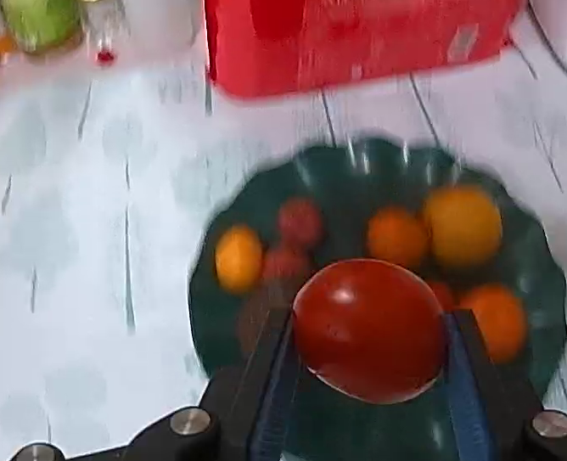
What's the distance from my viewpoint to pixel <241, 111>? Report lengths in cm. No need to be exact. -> 43 centimeters
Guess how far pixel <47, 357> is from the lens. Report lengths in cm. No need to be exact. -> 32 centimeters
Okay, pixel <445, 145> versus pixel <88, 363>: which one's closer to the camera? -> pixel <88, 363>
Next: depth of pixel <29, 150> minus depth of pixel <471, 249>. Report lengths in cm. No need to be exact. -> 10 centimeters
